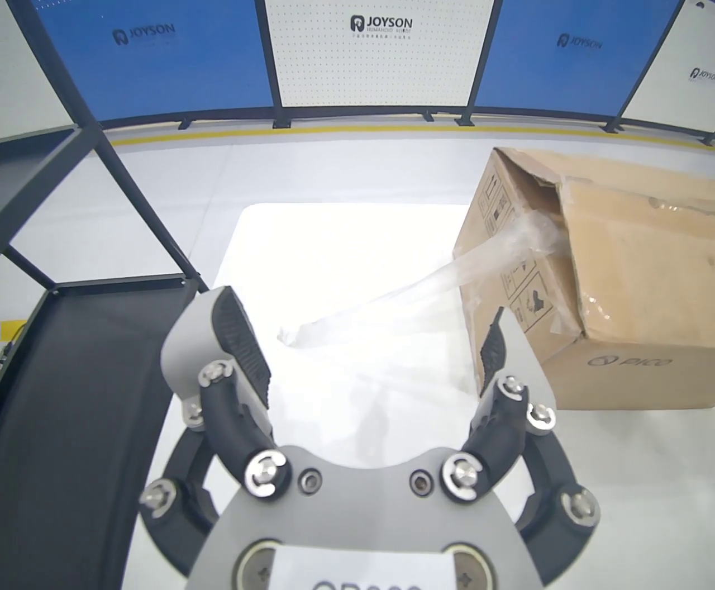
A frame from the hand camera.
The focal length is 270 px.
What's the distance to the box @ 604,270 from the camera position? [inches]
Answer: around 6.5 inches
Can you see whether point 231,163 or point 614,253 is farther from the camera?
Answer: point 231,163
Could you check if point 267,51 is closer to the camera than 30 inches?
Answer: no
Let me know whether point 523,294 is farther from the camera than 21 inches.
Answer: no
